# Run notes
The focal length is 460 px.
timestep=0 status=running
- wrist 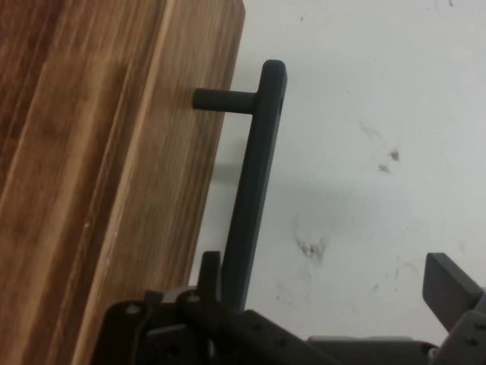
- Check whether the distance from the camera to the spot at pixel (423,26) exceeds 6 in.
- yep
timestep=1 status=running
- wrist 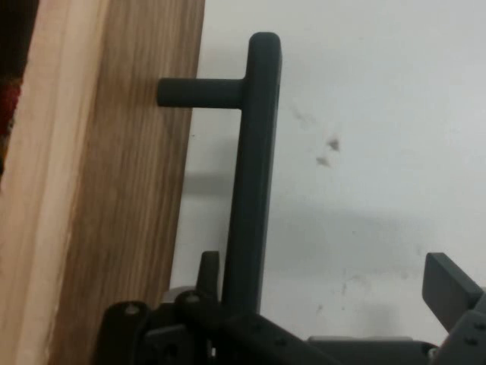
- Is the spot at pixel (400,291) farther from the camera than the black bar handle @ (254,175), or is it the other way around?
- Of the pair the spot at pixel (400,291) and the black bar handle @ (254,175), the one farther out is the spot at pixel (400,291).
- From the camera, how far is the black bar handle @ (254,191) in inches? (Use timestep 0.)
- The black bar handle @ (254,191) has a depth from the camera of 10.3 in.
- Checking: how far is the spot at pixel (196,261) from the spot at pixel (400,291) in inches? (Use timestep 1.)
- The direct distance between the spot at pixel (196,261) and the spot at pixel (400,291) works out to 4.3 in.
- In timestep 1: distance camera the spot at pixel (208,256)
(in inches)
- The spot at pixel (208,256) has a depth from the camera of 6.7 in.
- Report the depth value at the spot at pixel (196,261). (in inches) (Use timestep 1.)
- The spot at pixel (196,261) sits 10.3 in from the camera.
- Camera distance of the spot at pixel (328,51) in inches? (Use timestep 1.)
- The picture puts the spot at pixel (328,51) at a depth of 10.9 in.
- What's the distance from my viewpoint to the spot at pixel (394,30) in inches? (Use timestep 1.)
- Measured from the camera, the spot at pixel (394,30) is 10.7 in away.
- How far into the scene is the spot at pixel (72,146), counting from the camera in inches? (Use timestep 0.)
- The spot at pixel (72,146) lies at roughly 8.5 in from the camera.
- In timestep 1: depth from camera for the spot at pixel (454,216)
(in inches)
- Measured from the camera, the spot at pixel (454,216) is 9.5 in away.
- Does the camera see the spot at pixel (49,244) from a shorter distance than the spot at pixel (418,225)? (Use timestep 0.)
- yep
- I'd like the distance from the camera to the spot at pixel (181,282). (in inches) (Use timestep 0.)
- Looking through the camera, the spot at pixel (181,282) is about 12.1 in away.
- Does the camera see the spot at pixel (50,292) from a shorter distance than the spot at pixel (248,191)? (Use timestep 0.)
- yep
